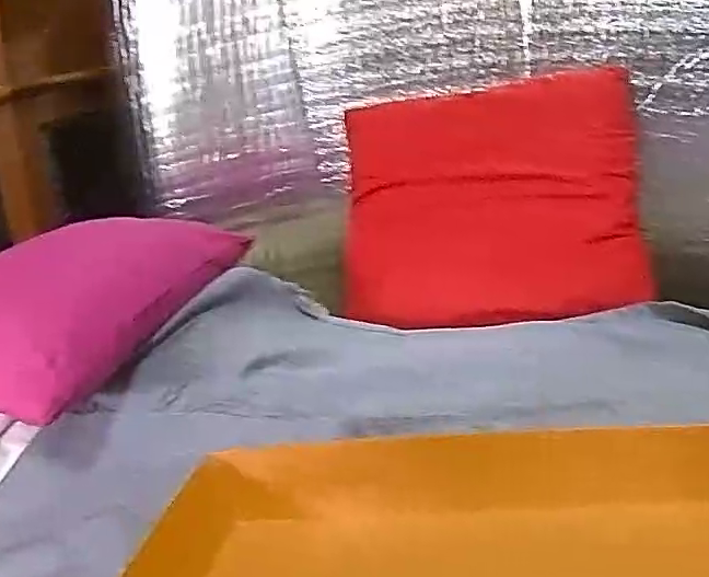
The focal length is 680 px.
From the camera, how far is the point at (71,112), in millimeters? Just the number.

1063

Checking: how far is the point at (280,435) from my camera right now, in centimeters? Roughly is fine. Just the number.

60

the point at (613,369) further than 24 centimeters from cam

yes

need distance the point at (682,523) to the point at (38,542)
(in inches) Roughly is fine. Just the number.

21

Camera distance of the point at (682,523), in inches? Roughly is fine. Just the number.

14

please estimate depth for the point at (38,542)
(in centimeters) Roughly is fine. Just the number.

53

